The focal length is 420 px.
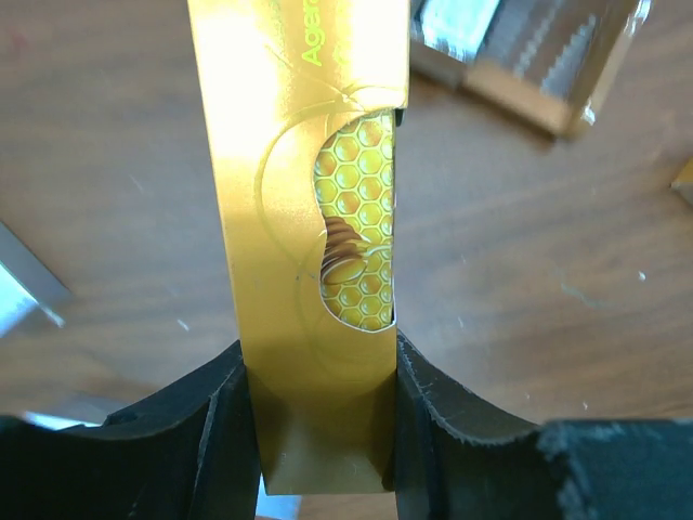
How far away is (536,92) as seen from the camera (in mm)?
294

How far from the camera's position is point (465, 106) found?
0.316 m

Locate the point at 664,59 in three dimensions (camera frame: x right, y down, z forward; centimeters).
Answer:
(24.5, -16.1, 32.9)

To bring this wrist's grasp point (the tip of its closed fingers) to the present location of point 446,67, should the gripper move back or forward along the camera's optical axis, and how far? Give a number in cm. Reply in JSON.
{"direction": "forward", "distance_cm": 12.1}

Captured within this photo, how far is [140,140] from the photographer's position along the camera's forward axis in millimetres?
296

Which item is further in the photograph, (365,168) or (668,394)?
(668,394)

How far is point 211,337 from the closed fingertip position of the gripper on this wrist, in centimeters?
18.4

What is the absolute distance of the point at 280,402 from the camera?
0.106 m

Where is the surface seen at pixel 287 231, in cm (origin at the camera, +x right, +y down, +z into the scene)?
(-1.4, -0.7, 9.3)

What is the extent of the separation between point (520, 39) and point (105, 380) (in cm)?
39.5

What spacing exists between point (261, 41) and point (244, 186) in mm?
29

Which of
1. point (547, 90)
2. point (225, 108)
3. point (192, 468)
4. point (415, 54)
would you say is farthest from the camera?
point (547, 90)

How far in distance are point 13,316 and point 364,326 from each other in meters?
0.263

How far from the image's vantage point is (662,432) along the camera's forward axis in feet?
0.107

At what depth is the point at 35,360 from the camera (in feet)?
0.962

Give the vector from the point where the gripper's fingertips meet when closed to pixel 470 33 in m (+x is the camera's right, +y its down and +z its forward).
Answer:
(0.078, -0.161, 0.100)

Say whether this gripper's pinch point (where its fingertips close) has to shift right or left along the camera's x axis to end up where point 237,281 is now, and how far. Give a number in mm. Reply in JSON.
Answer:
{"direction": "left", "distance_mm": 18}

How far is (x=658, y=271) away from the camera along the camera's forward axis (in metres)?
0.332

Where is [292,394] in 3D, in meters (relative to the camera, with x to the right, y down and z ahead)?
(-0.015, 0.033, 0.106)

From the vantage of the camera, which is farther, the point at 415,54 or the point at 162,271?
the point at 162,271

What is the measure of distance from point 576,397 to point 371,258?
30.8 cm

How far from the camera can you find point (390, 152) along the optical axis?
0.089 meters

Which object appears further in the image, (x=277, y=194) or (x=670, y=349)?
(x=670, y=349)

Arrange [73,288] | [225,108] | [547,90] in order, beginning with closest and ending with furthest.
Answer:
[225,108], [73,288], [547,90]

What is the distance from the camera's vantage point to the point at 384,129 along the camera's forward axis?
0.087 metres

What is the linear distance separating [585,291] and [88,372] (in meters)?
0.375

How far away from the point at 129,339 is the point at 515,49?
0.356 m
